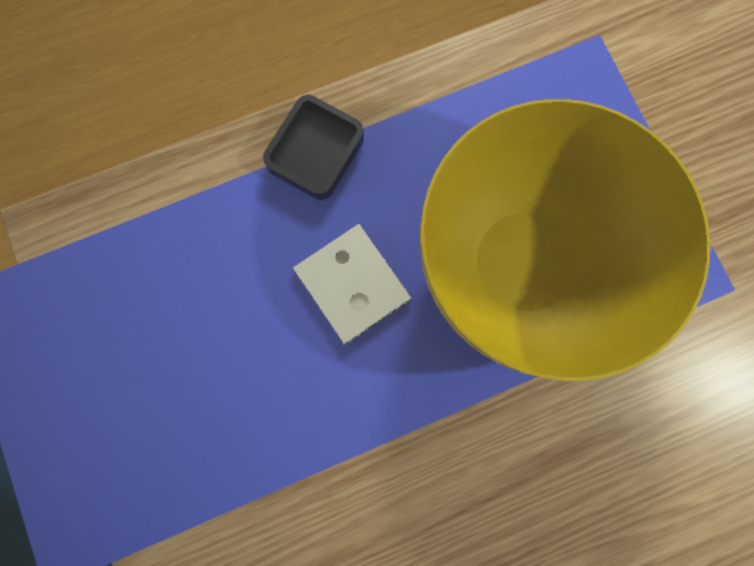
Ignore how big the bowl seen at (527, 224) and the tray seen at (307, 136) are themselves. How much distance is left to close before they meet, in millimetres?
93
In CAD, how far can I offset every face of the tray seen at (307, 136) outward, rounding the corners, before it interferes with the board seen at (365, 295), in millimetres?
37
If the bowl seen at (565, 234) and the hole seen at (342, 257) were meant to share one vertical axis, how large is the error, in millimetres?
161
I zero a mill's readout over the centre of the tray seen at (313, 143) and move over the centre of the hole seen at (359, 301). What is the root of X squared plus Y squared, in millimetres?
145
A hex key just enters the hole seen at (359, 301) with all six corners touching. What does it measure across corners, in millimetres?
16
